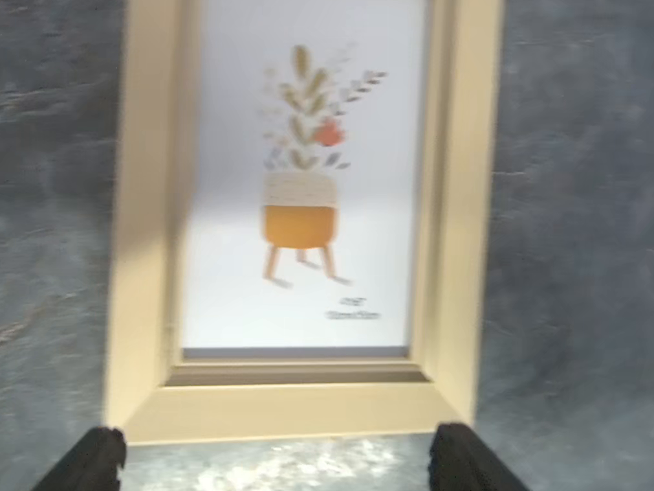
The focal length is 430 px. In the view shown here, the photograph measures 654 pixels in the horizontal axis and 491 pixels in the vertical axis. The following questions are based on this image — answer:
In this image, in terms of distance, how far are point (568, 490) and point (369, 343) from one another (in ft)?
0.415

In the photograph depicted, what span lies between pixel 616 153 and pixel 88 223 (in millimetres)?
240

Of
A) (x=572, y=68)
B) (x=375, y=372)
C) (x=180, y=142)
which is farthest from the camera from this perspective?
(x=572, y=68)

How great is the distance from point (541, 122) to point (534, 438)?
0.138m

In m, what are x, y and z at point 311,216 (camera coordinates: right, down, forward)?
(-0.007, -0.012, 0.181)

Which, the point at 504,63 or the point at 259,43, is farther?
the point at 504,63

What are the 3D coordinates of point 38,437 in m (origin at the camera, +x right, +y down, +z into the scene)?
(-0.111, 0.069, 0.159)

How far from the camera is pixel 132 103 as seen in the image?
0.496 feet

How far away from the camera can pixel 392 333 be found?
19.6 cm

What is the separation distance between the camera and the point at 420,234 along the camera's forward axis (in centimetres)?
19.3

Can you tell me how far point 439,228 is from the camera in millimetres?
194

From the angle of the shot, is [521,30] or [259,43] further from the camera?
[521,30]

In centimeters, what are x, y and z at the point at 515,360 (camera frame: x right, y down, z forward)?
(8.4, 4.8, 22.1)

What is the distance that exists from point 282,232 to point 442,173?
0.236ft

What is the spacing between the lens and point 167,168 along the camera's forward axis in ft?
0.525

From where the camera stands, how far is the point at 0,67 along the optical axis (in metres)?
0.139

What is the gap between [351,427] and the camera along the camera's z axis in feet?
0.597

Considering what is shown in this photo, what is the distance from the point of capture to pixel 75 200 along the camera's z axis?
153mm

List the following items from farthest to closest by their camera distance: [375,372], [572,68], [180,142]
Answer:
[572,68], [375,372], [180,142]

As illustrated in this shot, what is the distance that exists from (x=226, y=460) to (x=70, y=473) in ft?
0.392

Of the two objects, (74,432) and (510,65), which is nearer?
(74,432)

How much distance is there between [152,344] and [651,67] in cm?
25.5

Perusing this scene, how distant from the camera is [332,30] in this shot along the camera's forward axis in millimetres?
174
